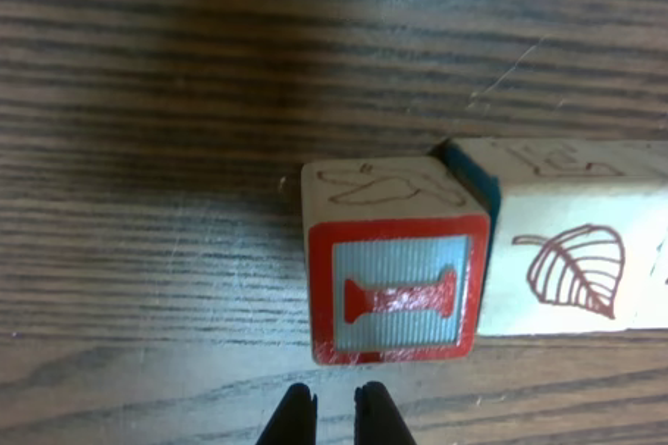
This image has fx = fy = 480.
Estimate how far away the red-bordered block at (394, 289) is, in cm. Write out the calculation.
Actual span ≈ 2.9 cm
Opposite edges: (311, 294), (482, 285)
Span in the image = sqrt((482 - 311)^2 + (294 - 285)^2) = 171 px
Distance = focal length * actual span / span in the image = 480 * 2.9 / 171 = 8.1 cm
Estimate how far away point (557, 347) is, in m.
0.130
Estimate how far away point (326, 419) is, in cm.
13.6
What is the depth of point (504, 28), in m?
0.091
